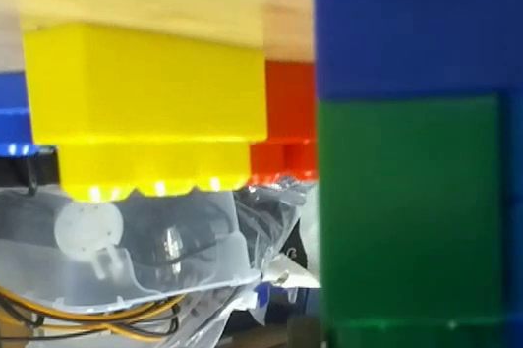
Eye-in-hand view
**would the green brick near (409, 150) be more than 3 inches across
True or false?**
False.

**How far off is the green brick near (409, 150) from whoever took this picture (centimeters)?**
Approx. 12.9 centimeters.

